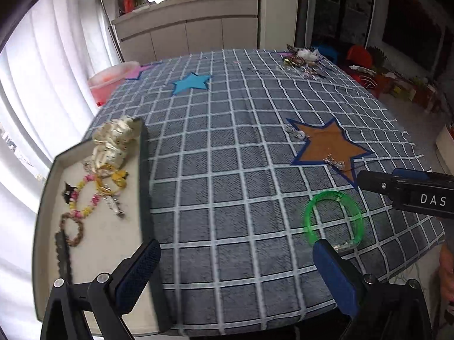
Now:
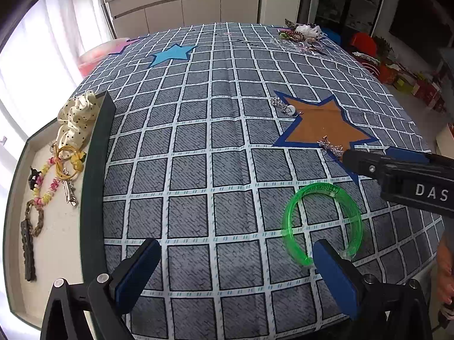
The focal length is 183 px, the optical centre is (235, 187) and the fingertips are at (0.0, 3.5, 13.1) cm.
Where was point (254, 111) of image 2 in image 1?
[272, 137]
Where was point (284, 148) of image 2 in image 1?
[298, 166]
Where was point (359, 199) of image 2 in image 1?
[359, 202]
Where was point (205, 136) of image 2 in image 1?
[236, 159]
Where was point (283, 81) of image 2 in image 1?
[292, 108]
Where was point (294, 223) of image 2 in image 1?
[311, 222]
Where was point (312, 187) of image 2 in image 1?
[322, 195]
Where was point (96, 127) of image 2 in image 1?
[140, 150]
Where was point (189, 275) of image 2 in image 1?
[236, 266]
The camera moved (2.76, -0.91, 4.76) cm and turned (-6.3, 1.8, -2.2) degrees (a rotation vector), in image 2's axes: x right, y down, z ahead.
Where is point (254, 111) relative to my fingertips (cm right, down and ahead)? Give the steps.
Match in image 1: (272, 137)
Lens distortion: small
Corrected for the turn = (272, 137) rotated by (6.3, -1.8, 2.2) degrees = (270, 116)
Shift in x = 270 - 254 = 16 px
Pixels from centre = 270 - 235 = 35 px
Depth = (focal length × move right - pixels from centre × move ahead) / shift = (183 × 2.76 - 35 × 4.76) / 16 = (505.08 - 166.6) / 16 = 338.48 / 16 = 21.2 cm
Right of the camera ≈ 2.3 cm
Down from the camera ≈ -9.3 cm
Offset = (right, down, depth) - fingertips = (2.3, -9.3, 21.2) - (0.0, 3.5, 13.1) = (2.3, -12.8, 8.1) cm
Would closing now pinch that exact spot? no
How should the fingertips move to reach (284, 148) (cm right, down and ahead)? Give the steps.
Match in image 1: (298, 166)
Lens distortion: too large to triangulate
Estimated depth ≈ 18.0 cm
Right of the camera ≈ 5.0 cm
Down from the camera ≈ -4.0 cm
Offset = (right, down, depth) - fingertips = (5.0, -4.0, 18.0) - (0.0, 3.5, 13.1) = (5.0, -7.5, 4.9) cm
Would closing now pinch that exact spot? no
